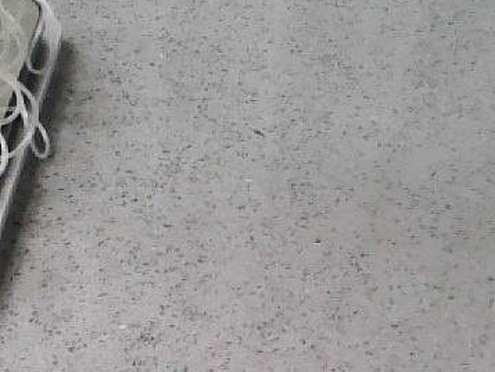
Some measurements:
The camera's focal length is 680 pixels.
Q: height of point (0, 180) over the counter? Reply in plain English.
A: Its height is 0.9 in.
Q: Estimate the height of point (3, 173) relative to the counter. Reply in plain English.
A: It's 0.9 in up.
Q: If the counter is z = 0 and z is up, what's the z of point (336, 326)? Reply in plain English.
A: Its height is 0.0 in.
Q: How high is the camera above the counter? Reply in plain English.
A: The camera is at 9.9 in.
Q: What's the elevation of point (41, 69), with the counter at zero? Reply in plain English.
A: Its height is 0.9 in.
